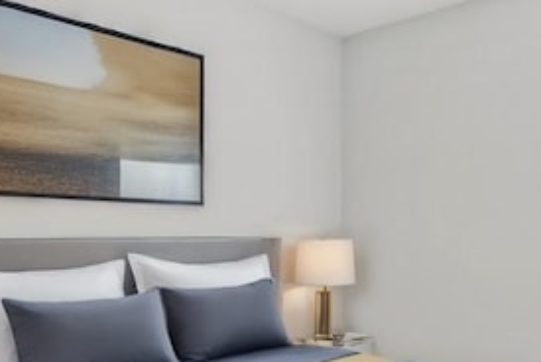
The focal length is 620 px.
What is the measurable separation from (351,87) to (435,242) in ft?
4.40

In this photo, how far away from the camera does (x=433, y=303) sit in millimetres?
3927

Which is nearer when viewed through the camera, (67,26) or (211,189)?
(67,26)

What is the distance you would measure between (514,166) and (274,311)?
1689mm

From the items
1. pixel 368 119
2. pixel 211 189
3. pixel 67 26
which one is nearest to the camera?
pixel 67 26

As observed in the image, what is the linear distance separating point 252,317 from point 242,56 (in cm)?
173

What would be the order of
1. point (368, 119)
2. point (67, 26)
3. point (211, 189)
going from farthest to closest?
point (368, 119), point (211, 189), point (67, 26)

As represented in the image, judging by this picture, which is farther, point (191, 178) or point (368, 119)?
point (368, 119)

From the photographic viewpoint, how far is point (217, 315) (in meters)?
2.89

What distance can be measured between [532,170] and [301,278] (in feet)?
5.09

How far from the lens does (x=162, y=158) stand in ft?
11.3

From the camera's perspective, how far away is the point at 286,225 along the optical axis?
4132 millimetres

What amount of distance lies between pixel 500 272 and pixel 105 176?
233 cm

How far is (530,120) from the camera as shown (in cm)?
357

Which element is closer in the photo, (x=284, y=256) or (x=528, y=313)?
(x=528, y=313)

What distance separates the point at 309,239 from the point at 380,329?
2.68ft

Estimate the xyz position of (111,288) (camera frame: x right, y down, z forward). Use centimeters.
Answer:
(-71, 49, 280)

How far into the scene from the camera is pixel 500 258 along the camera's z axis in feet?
11.9

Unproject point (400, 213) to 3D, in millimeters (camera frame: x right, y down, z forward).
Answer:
(897, 230, 4176)

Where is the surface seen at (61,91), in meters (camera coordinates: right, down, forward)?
(-0.97, -0.40, 3.07)

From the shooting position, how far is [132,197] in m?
3.29

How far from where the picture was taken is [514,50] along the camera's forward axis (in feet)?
12.1

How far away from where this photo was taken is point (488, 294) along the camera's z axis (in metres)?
3.65
